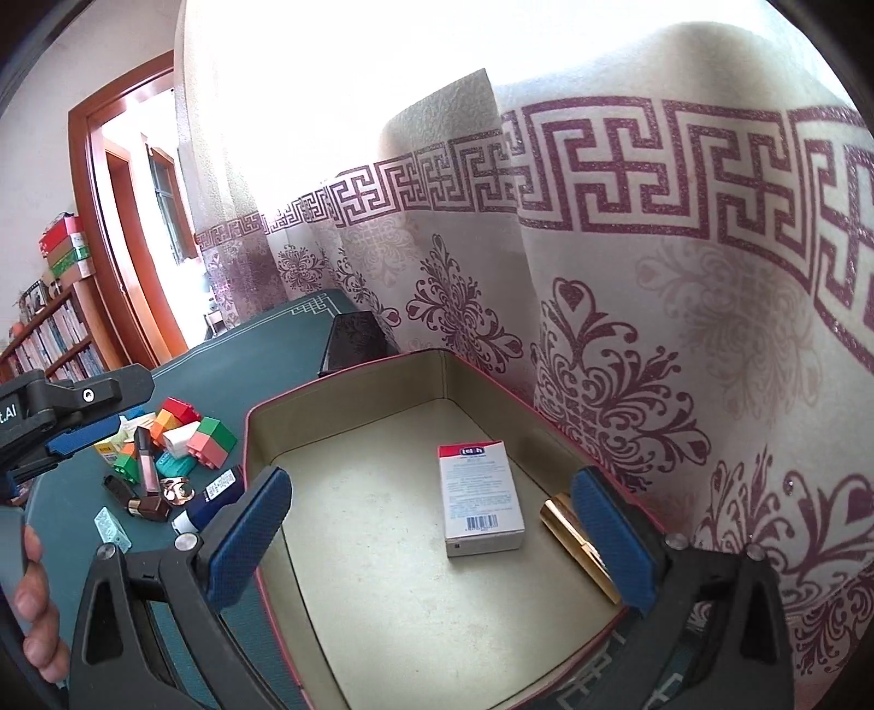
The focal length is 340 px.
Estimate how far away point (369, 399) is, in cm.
29.1
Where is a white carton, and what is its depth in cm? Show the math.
Pixel: (481, 499)
Edges: (442, 502), (517, 493)
Size in the image = sqrt((517 - 442)^2 + (502 - 493)^2) = 76 px
True size: about 4.6 cm
Depth = focal length * true size / size in the image = 340 * 4.6 / 76 = 20.6 cm
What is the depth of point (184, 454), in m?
0.27
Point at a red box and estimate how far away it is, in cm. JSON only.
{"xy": [258, 432], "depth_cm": 24.1}
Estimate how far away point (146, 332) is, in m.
1.27
